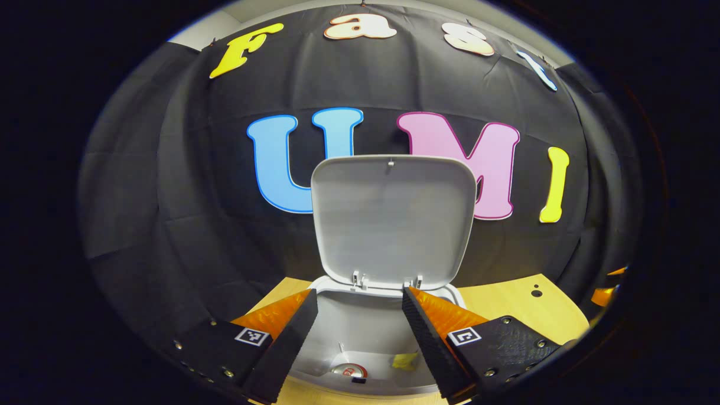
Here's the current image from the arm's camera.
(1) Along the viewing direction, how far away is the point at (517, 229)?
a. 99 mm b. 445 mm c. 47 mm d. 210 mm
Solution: b
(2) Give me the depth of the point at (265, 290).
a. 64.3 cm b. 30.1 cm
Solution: a
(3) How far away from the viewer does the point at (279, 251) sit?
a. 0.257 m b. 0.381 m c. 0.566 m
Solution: c
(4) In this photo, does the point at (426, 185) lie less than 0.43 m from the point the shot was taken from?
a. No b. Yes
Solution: b
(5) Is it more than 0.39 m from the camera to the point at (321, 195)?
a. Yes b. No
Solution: b
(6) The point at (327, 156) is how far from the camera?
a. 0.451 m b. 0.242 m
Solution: a
